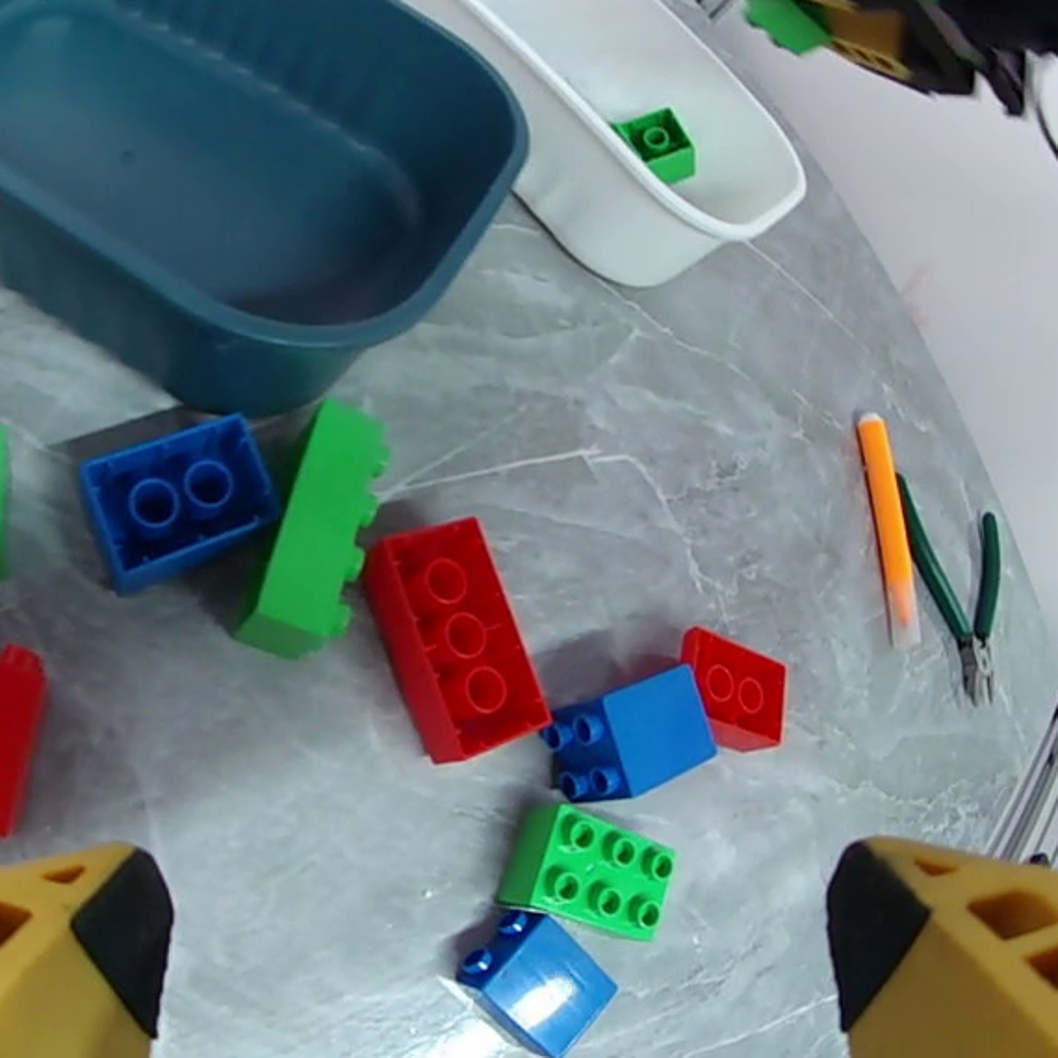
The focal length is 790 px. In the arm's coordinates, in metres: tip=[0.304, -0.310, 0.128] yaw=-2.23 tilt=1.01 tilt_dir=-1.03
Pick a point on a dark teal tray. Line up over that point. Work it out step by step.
Dark teal tray: at (192, 138)
Going straight down, the gripper lands at: (278, 860)
Gap right in the image: about -0.068 m
Gap up in the image: about 0.233 m
Image right, in the arm's axes = (cos(yaw), sin(yaw)) = (cos(-2.23), sin(-2.23)) = (-0.612, -0.790)
Image up, in the arm's axes = (-sin(yaw), cos(yaw)) = (0.790, -0.612)
Move = gap right * image right + gap up * image up = -0.068 * (-0.612, -0.790) + 0.233 * (0.790, -0.612) = (0.226, -0.089) m
Goal = tip + move = (0.304, -0.310) + (0.226, -0.089) = (0.530, -0.399) m
Length of the move = sqrt(0.226^2 + (-0.089)^2) = 0.243 m
Lined up before the move (within 0.02 m)? 0.243 >= 0.02, so no
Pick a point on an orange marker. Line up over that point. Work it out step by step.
Orange marker: at (899, 578)
Going straight down, the gripper lands at: (278, 860)
Gap right in the image: about 0.297 m
Gap up in the image: about 0.125 m
Image right, in the arm's axes = (cos(yaw), sin(yaw)) = (cos(-2.23), sin(-2.23)) = (-0.612, -0.790)
Image up, in the arm's axes = (-sin(yaw), cos(yaw)) = (0.790, -0.612)
Move = gap right * image right + gap up * image up = 0.297 * (-0.612, -0.790) + 0.125 * (0.790, -0.612) = (-0.083, -0.311) m
Goal = tip + move = (0.304, -0.310) + (-0.083, -0.311) = (0.221, -0.621) m
Length of the move = sqrt((-0.083)^2 + (-0.311)^2) = 0.322 m
Lined up before the move (within 0.02 m)? 0.322 >= 0.02, so no
